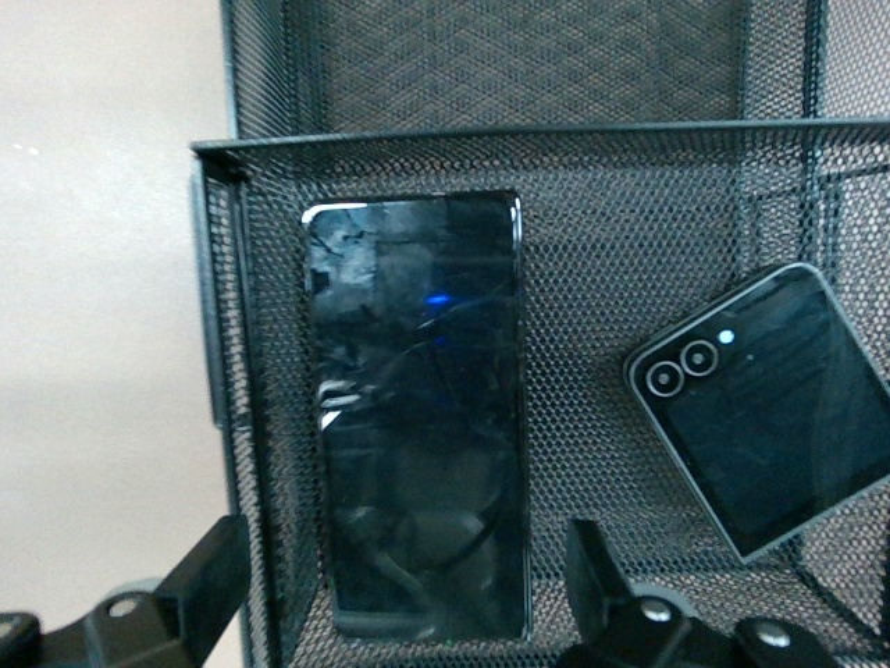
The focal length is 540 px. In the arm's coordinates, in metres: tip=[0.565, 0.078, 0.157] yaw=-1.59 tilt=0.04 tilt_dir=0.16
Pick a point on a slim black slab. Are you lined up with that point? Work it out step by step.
Slim black slab: at (419, 419)
Going straight down, the gripper lands at: (418, 496)
Gap right in the picture ~ 0.000 m
Gap up in the picture ~ 0.028 m
Picture right, in the arm's axes = (cos(yaw), sin(yaw)) = (cos(-1.59), sin(-1.59)) = (-0.019, -1.000)
Picture up, in the arm's axes = (-sin(yaw), cos(yaw)) = (1.000, -0.019)
Move = gap right * picture right + gap up * picture up = 0.000 * (-0.019, -1.000) + 0.028 * (1.000, -0.019) = (0.028, -0.001) m
Target = tip + move = (0.565, 0.078) + (0.028, -0.001) = (0.593, 0.077) m
Distance to move = sqrt(0.028**2 + (-0.001)**2) = 0.028 m
Lined up (within 0.02 m)? 0.028 >= 0.02, so no
